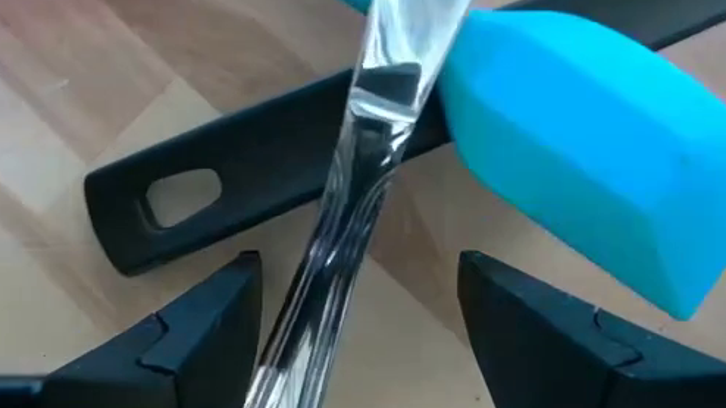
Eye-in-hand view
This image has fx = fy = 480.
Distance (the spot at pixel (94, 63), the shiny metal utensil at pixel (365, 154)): 6.2 cm
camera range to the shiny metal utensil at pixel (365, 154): 8.9 cm
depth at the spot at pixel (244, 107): 10.5 cm
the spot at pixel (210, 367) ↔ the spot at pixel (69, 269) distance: 5.2 cm
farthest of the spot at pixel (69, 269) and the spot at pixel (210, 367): the spot at pixel (69, 269)
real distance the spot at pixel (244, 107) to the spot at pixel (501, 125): 5.5 cm
